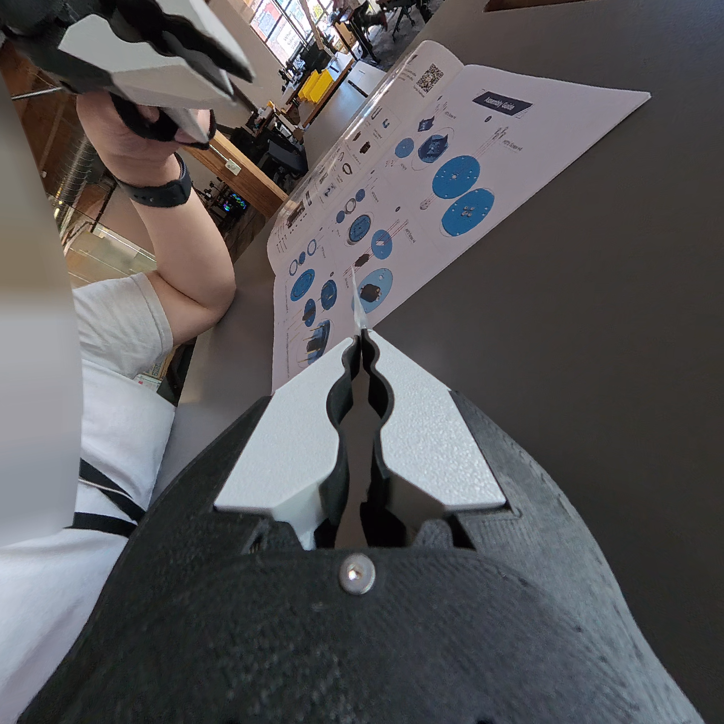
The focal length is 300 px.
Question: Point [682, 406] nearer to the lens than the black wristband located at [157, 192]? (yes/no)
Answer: yes

